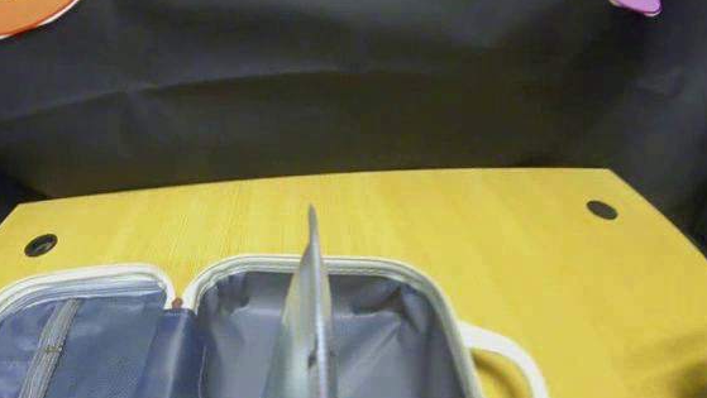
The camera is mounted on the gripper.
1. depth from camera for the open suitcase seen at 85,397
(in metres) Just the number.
0.203
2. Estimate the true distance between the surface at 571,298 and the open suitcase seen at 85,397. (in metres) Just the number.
0.473
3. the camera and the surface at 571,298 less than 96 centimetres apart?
yes
